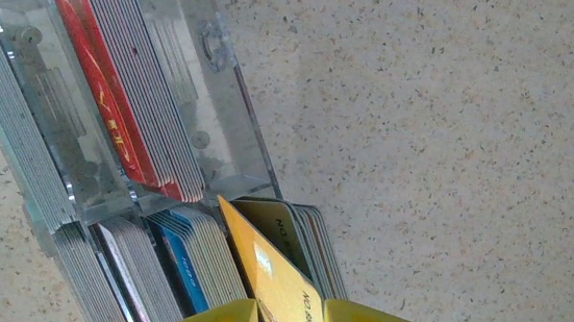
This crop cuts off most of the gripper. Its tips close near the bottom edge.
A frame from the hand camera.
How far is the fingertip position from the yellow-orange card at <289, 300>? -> 1.7 centimetres
